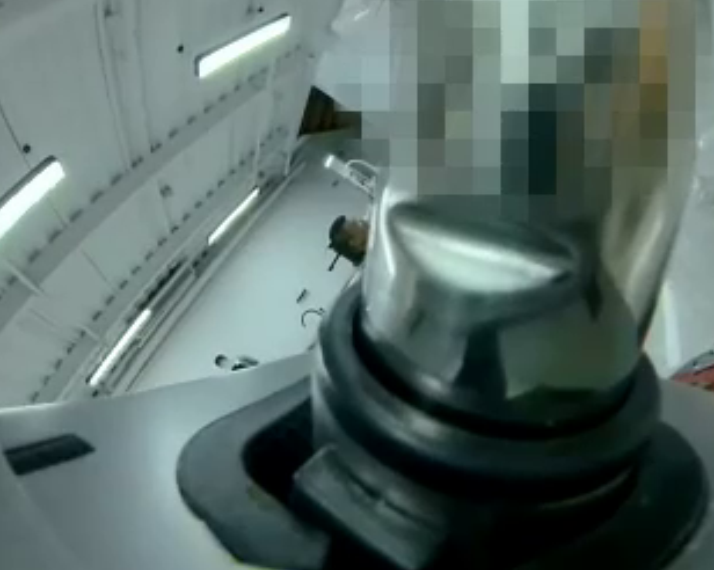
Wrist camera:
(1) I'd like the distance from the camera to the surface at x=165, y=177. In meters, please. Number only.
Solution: 3.528
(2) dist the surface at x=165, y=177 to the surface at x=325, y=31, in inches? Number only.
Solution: 104.4
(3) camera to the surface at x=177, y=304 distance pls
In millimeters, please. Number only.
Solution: 5110
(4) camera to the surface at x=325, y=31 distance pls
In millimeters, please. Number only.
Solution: 3800
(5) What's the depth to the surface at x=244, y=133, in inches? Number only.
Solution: 172.8
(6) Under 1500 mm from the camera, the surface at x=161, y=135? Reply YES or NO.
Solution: NO
